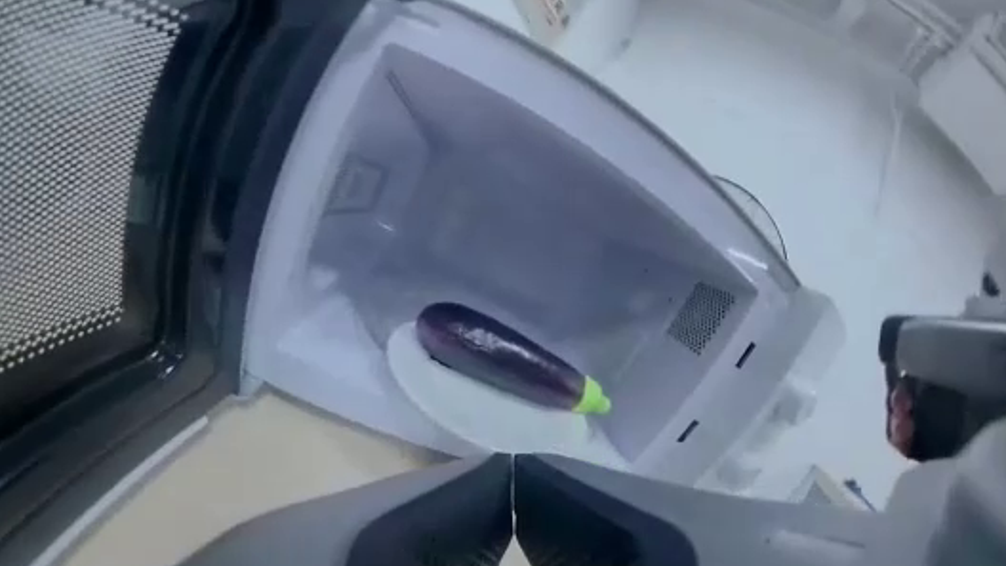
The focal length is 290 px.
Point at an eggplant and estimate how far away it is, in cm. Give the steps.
Pixel: (498, 355)
Opposite edges: (499, 390), (525, 337)
Apparent size = √((525 − 499)² + (390 − 337)²) = 59 px
Real size ≈ 4.1 cm
Depth = focal length × real size / apparent size = 290 × 4.1 / 59 = 20.2 cm
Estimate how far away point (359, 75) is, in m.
0.102
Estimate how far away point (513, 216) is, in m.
0.385
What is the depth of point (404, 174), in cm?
31.7
